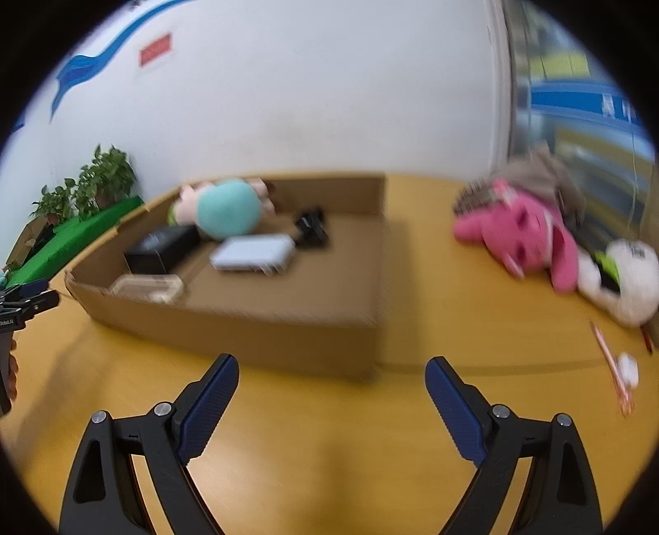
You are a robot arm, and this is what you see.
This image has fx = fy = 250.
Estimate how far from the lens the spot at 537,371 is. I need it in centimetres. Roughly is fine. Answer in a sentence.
The spot at 537,371 is at a depth of 18 cm.
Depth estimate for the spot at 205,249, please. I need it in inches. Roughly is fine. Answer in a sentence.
The camera sees the spot at 205,249 at a depth of 15 in.
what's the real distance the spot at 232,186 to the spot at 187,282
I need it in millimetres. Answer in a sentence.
distance from the spot at 232,186 to the spot at 187,282 is roughly 164 mm
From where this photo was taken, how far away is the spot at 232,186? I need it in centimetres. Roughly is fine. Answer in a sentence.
In camera coordinates, the spot at 232,186 has a depth of 35 cm.
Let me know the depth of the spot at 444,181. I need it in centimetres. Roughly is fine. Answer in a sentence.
The spot at 444,181 sits 71 cm from the camera.
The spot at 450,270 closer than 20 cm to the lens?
Nope.
